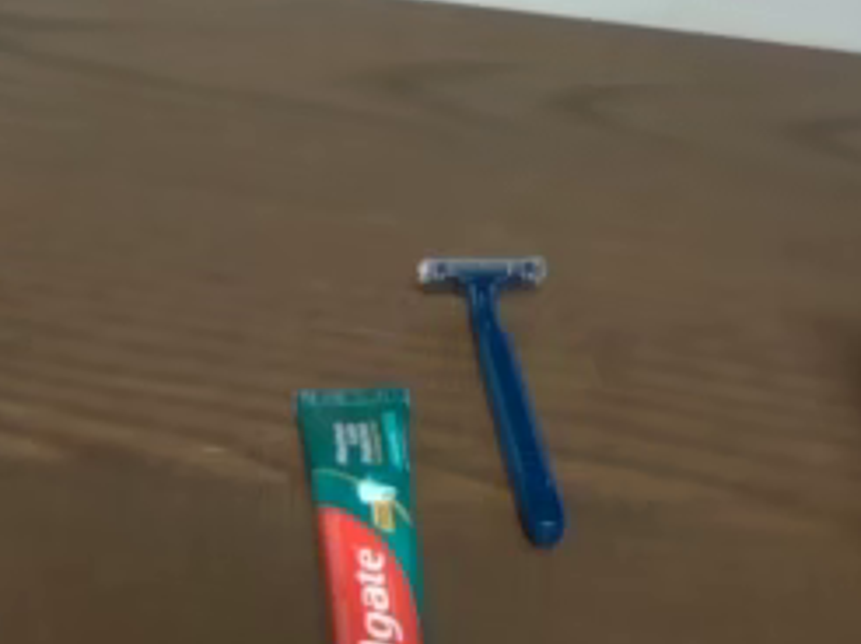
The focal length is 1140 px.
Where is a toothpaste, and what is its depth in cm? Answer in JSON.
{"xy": [351, 421], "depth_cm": 32.5}
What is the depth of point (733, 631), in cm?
29.4
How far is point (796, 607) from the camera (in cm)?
30.3
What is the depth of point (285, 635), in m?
0.28
